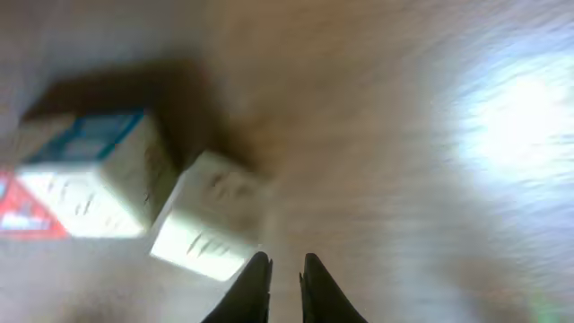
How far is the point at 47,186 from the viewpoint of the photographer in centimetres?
8.4

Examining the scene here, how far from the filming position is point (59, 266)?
188 millimetres

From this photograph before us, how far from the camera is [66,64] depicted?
0.312ft

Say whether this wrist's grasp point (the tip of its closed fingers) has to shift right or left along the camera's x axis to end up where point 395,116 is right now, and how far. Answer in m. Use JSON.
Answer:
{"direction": "right", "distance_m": 0.035}

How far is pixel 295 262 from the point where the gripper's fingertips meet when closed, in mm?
59

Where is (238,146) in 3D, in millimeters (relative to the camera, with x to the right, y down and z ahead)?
(-17, -5, 107)

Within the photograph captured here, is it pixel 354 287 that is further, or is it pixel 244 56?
pixel 354 287

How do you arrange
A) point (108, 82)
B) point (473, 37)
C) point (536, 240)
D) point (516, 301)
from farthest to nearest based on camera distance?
point (516, 301) → point (536, 240) → point (108, 82) → point (473, 37)

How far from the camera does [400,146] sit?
0.099m

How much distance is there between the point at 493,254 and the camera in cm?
12.7

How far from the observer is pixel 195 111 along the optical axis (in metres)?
0.100

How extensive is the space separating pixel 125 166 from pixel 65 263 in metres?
0.148

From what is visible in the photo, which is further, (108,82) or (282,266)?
(282,266)

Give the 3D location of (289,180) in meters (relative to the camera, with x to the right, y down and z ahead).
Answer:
(0.002, 0.008, 0.115)

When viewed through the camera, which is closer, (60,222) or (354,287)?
(60,222)

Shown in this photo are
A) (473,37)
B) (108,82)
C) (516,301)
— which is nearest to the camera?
(473,37)

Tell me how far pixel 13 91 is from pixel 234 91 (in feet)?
0.272

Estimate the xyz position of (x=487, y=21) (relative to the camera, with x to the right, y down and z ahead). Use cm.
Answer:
(5.1, -3.5, 7.3)

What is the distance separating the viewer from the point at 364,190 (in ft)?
0.372

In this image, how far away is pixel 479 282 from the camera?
14.1 cm

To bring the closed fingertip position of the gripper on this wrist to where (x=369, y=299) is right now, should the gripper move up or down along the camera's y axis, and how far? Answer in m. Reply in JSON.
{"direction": "down", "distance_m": 0.044}

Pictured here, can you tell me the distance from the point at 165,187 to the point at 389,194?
3.30 inches

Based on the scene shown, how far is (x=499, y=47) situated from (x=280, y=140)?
6.8 centimetres

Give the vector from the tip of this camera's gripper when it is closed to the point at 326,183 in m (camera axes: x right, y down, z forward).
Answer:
(0.017, -0.026, 0.019)

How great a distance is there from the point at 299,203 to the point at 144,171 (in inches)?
2.38

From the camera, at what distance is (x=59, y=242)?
0.554 feet

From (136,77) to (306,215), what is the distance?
8.4 cm
